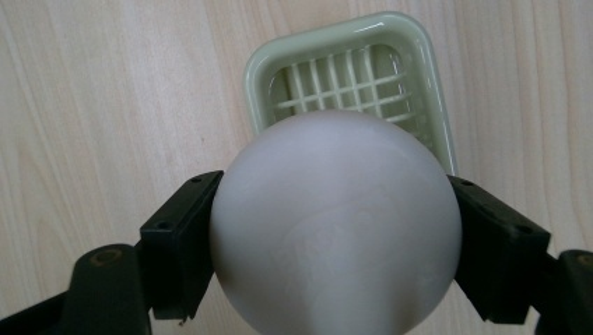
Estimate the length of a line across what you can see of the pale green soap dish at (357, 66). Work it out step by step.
Physical size ≈ 8.4 cm
Edges: (252, 57), (441, 97)
Apparent size = √((441 - 252)² + (97 - 57)²) = 193 px
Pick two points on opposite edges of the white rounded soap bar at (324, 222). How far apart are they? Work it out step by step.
Physical size ≈ 5.7 cm
Edges: (211, 222), (459, 222)
Apparent size = 459 - 211 = 248 px
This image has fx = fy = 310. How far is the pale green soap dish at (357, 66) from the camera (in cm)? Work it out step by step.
Distance from the camera = focal length × physical size / apparent size = 310 × 8.4 / 193 = 13.5 cm
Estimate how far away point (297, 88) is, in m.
0.149
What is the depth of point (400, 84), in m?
0.144
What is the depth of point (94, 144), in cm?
17.0
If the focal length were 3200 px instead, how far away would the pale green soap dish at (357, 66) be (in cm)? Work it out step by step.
Distance from the camera = focal length × physical size / apparent size = 3200 × 8.4 / 193 = 139.3 cm
